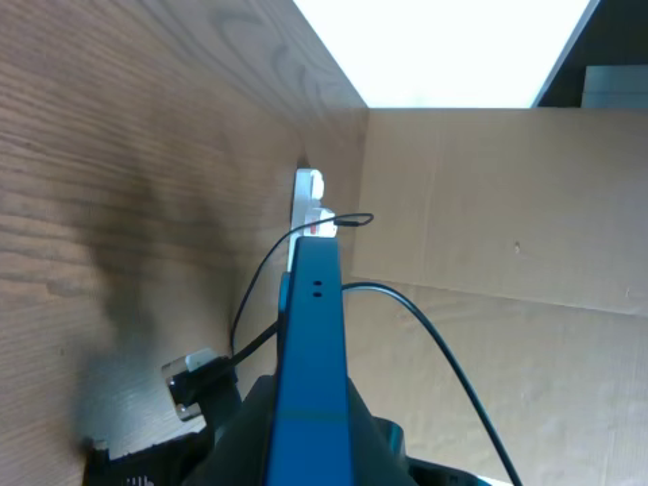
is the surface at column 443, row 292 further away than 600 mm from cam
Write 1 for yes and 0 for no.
1

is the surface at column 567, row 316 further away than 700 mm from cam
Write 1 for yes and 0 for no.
1

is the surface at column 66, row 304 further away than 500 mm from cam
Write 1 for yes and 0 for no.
0

